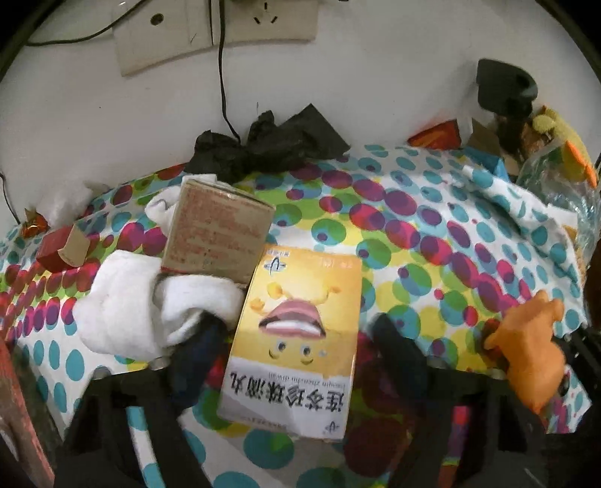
The surface at (464, 152) lies at roughly 24.2cm from the camera.
The surface at (296, 216) and the surface at (226, 77) are 13.8cm apart.
The Euclidean distance from the surface at (133, 218) to the surface at (393, 157) measures 26.5cm.
